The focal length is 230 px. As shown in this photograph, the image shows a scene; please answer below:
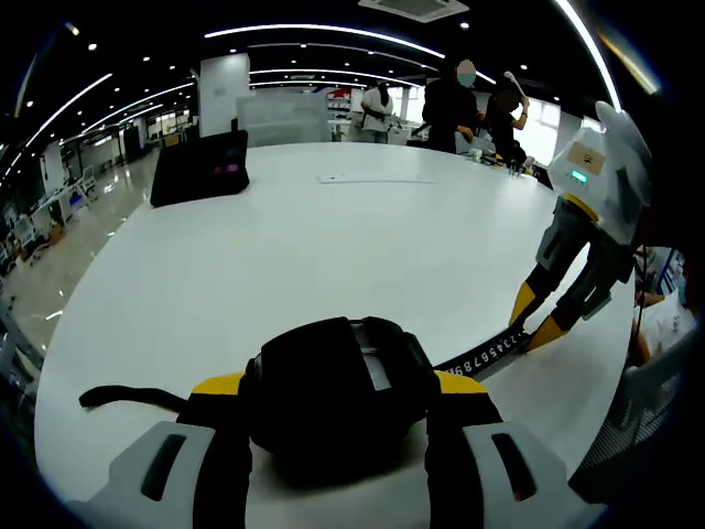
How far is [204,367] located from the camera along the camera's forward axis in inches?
5.57

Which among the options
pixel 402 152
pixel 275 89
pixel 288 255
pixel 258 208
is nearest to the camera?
pixel 288 255

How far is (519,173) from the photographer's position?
1085mm

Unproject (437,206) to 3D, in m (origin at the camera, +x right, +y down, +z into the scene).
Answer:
(0.174, -0.118, 0.415)

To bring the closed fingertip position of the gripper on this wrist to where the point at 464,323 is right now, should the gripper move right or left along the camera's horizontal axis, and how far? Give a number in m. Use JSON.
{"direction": "right", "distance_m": 0.106}

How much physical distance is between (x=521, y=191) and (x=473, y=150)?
0.486 meters

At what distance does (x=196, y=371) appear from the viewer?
0.137 metres

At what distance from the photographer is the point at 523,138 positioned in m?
3.709

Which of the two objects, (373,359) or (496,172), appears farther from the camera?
(496,172)

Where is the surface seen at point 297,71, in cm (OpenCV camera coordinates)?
(-132.3, -523.8, 445.0)

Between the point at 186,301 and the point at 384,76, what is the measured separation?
7155mm

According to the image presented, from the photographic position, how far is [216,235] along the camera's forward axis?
28.6cm

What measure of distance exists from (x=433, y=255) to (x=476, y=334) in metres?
0.123

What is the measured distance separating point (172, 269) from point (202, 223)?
0.384 ft

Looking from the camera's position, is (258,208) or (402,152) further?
(402,152)

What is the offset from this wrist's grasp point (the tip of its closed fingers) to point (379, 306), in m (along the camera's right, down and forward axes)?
(0.025, -0.023, 0.092)

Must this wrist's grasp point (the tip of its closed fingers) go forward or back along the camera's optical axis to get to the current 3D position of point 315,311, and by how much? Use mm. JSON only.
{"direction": "forward", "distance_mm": 83}

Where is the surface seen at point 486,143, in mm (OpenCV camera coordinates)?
(861, -772, 1110)

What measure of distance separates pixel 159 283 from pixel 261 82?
6.757 m

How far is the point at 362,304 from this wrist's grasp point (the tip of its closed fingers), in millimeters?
97

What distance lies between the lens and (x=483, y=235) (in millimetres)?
341

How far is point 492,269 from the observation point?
26.7 centimetres

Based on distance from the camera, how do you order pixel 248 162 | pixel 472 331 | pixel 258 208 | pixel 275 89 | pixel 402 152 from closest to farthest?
1. pixel 472 331
2. pixel 258 208
3. pixel 248 162
4. pixel 402 152
5. pixel 275 89

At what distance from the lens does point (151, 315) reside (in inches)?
6.58

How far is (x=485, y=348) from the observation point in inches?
6.14

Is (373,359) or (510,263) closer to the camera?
(373,359)

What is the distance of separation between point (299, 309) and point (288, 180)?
37.4cm
